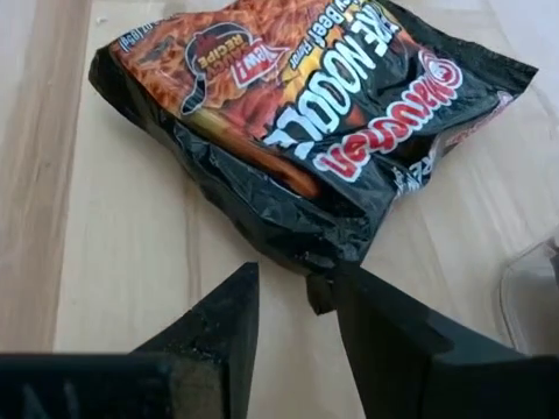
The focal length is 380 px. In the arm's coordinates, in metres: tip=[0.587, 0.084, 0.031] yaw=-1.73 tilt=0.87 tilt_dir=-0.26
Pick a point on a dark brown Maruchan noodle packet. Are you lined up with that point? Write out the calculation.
Dark brown Maruchan noodle packet: at (310, 98)
Spot straight below the gripper: (281, 298)
Offset right in the picture ≈ 0.005 m
Offset up in the picture ≈ 0.058 m
Picture right, in the arm's axes = (cos(yaw), sin(yaw)) = (cos(-1.73), sin(-1.73)) = (-0.159, -0.987)
Picture up, in the arm's axes = (-sin(yaw), cos(yaw)) = (0.987, -0.159)
Move = offset right × picture right + offset up × picture up = 0.005 × (-0.159, -0.987) + 0.058 × (0.987, -0.159) = (0.056, -0.014) m
Goal = tip + move = (0.587, 0.084) + (0.056, -0.014) = (0.643, 0.070) m
Distance to move = √(0.056² + (-0.014)²) = 0.058 m
Lined up (within 0.02 m)? 0.058 ≥ 0.02, so no
